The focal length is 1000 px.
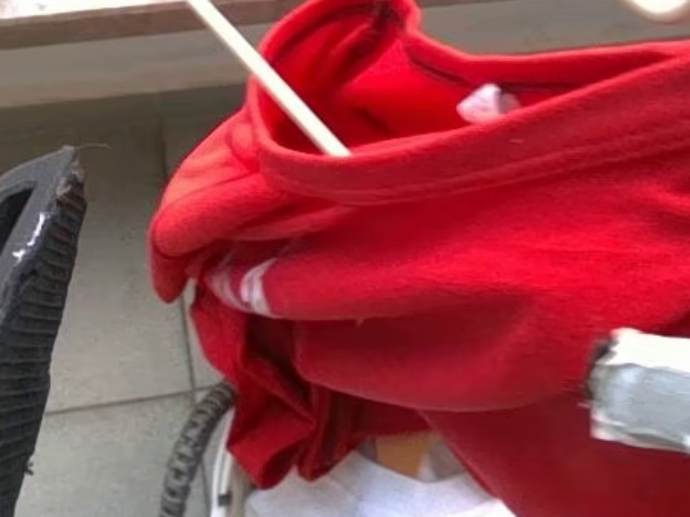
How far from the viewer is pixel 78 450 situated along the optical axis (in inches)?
33.15

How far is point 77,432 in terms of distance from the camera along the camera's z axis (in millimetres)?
843

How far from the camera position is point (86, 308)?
0.86 m

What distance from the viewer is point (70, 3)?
61.7 cm

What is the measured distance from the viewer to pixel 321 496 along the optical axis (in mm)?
528

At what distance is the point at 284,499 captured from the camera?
0.53 metres

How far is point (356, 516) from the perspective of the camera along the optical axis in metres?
0.52

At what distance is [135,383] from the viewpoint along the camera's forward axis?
85.6 centimetres
